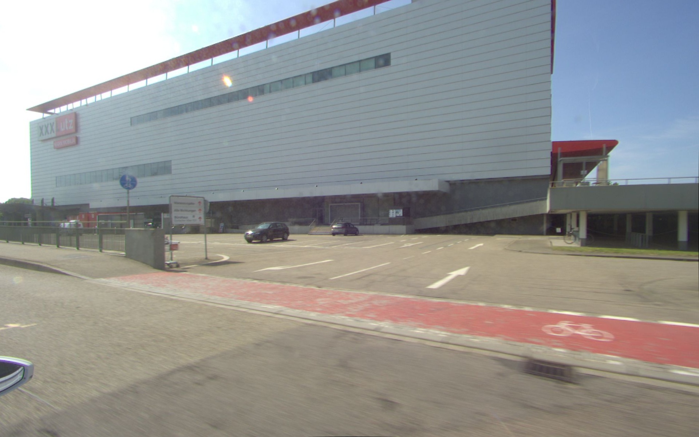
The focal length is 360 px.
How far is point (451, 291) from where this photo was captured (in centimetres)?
835

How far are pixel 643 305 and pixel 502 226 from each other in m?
35.3

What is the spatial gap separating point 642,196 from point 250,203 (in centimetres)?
5060

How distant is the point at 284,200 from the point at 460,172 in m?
26.5

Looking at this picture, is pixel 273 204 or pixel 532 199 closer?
pixel 532 199

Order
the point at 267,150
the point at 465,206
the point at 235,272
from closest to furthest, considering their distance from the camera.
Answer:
the point at 235,272 → the point at 465,206 → the point at 267,150

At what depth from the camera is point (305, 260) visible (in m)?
15.0

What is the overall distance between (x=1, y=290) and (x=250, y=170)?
51277 millimetres

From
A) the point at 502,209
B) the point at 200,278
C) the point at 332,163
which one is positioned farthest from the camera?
the point at 332,163

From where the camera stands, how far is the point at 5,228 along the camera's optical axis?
2160 cm

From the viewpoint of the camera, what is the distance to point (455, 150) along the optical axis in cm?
4185

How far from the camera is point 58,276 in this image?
9599mm

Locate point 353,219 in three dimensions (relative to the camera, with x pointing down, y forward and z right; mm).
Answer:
(-685, 43397, 441)

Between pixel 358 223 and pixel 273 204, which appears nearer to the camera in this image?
pixel 358 223

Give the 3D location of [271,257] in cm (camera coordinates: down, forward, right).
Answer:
(142, 1653, -365)

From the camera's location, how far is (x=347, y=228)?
128ft

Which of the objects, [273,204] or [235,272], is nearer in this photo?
[235,272]

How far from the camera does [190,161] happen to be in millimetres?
64266

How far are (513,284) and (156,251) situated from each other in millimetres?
11443

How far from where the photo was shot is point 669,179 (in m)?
18.7

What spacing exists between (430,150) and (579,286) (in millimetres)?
36068

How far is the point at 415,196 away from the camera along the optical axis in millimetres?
44971

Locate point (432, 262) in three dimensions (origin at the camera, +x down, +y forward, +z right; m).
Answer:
(1.43, 14.31, 3.30)
